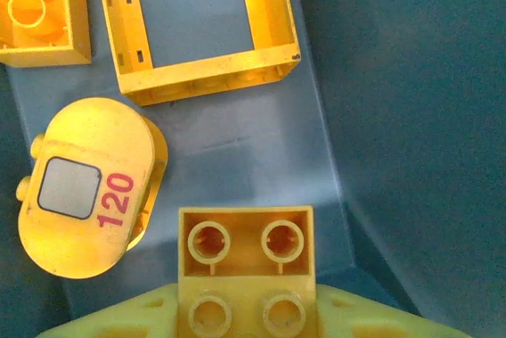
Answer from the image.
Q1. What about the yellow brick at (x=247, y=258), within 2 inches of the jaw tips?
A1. yes

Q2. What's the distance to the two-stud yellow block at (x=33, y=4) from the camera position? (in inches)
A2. about 5.2 inches

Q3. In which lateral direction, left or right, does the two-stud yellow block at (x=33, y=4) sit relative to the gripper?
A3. left

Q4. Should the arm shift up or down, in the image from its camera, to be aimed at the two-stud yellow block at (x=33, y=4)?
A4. up

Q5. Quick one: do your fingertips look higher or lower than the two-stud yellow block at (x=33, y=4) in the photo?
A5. lower

